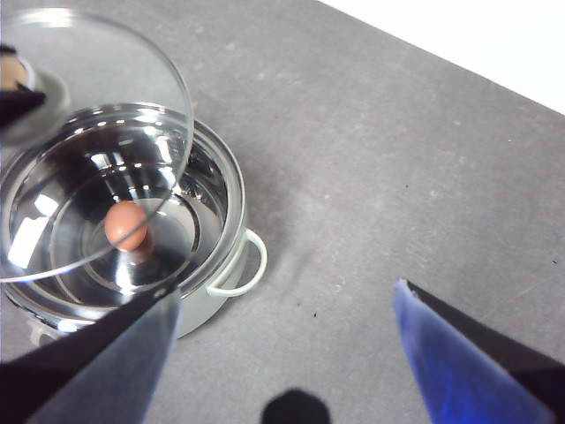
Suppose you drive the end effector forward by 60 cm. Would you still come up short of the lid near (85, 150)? no
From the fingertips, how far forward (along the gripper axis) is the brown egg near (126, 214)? Still 27.7 cm.
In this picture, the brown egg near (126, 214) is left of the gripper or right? Easy: left.
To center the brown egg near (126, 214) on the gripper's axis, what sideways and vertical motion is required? It's 17.1 cm left and 8.4 cm down in the gripper's frame.
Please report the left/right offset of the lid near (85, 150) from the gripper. 21.9 cm left, roughly.
